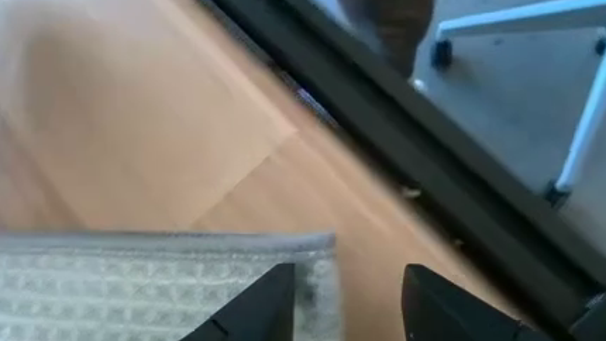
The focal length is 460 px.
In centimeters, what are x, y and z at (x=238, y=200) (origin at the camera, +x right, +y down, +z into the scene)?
(-1.9, 0.9, 13.4)

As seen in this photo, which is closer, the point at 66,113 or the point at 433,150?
the point at 433,150

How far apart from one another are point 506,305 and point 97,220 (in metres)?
0.120

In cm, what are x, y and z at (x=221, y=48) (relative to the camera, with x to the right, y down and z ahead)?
(-2.6, -3.9, 15.1)

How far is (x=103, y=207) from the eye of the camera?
0.465ft

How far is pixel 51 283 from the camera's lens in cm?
13.3

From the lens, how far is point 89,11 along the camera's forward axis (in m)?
0.166

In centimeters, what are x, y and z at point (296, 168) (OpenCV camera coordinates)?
(-0.2, 0.0, 13.4)

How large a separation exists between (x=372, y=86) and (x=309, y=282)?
0.059 metres

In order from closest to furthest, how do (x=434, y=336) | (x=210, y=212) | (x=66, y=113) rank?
(x=434, y=336)
(x=210, y=212)
(x=66, y=113)

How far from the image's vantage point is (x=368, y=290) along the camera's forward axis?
0.119 metres

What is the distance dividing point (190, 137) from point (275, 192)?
0.033 metres

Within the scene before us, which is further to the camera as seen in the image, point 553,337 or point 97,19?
point 97,19

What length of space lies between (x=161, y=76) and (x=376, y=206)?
8.2 cm

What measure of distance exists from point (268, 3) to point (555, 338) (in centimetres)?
12.7

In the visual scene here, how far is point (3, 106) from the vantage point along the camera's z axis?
16.1 cm

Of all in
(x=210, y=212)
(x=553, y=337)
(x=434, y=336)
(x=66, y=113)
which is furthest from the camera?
(x=66, y=113)

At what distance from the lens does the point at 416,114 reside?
12.7cm

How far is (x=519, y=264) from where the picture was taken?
11.2 centimetres

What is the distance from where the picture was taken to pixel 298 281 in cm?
11.8

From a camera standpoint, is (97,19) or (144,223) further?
(97,19)

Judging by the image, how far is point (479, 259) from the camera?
117 millimetres

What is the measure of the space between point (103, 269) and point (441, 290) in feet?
0.316
